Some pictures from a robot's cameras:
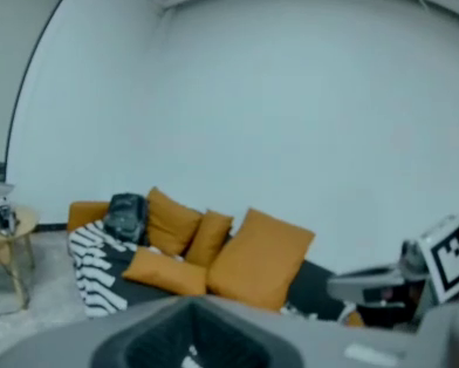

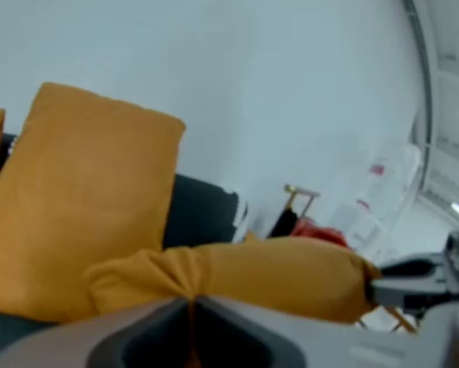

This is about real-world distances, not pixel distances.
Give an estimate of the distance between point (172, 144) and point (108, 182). 174 millimetres
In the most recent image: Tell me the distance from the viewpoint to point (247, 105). 590 millimetres
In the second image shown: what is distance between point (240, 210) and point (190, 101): 407 millimetres
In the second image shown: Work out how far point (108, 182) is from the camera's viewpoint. 269 millimetres
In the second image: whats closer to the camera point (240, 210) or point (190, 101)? point (190, 101)
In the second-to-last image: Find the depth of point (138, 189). 1441 millimetres
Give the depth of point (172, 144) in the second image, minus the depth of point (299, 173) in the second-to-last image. -595 millimetres
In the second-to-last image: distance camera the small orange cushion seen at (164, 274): 618 millimetres
